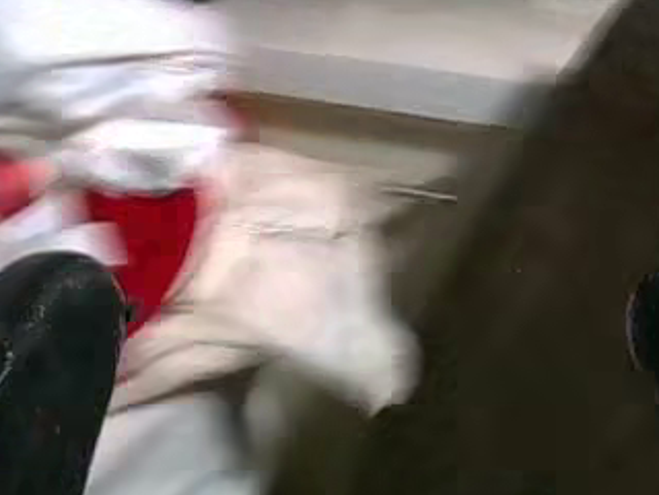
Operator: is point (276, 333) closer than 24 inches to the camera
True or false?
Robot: True
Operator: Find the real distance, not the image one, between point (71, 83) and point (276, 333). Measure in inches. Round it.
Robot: Roughly 5 inches
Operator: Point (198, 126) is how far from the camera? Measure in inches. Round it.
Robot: Roughly 13 inches
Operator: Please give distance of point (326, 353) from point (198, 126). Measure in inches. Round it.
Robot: Roughly 4 inches
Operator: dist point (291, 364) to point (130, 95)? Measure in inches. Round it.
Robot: Roughly 5 inches
